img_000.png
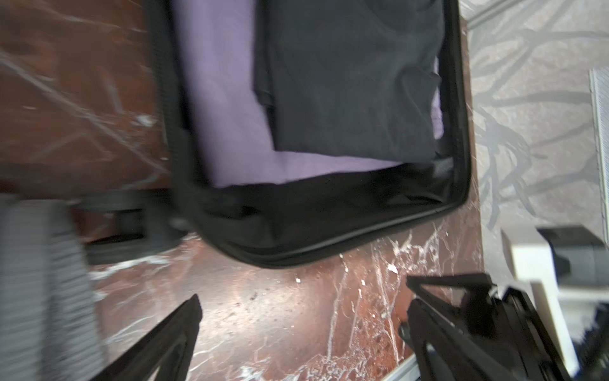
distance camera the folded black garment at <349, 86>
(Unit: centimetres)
21.0 cm
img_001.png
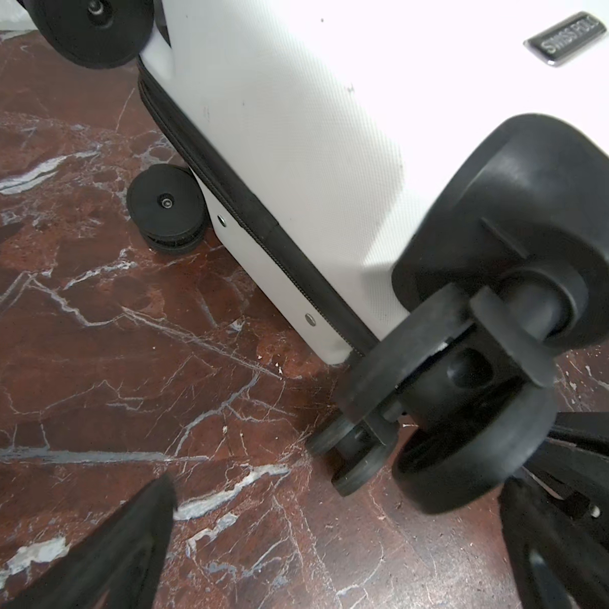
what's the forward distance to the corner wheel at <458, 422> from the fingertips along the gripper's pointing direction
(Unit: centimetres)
1.6 cm
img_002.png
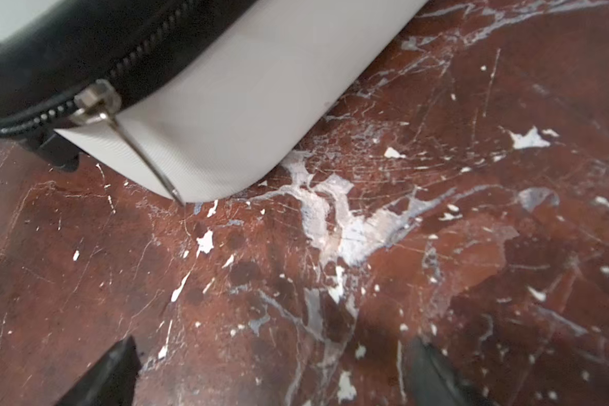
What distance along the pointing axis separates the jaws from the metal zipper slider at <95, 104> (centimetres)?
2.3 cm
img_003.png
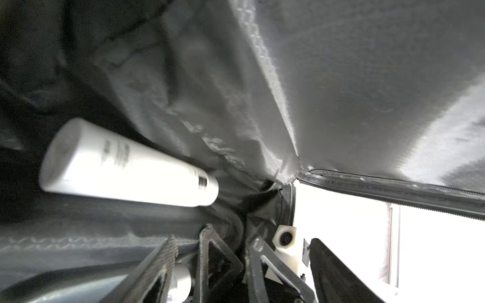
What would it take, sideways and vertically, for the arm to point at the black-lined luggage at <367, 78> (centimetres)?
Right 7.4 cm; up 7.9 cm
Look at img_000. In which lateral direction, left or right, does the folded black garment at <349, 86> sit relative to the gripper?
Right
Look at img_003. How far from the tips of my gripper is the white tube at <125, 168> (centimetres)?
8.5 cm
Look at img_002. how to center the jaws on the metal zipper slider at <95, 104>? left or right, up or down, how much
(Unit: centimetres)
Left 4.2 cm; up 5.9 cm
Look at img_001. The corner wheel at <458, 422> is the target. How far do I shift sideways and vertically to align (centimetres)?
Right 3.8 cm; up 1.1 cm
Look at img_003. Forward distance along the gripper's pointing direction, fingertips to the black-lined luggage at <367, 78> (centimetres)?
4.3 cm
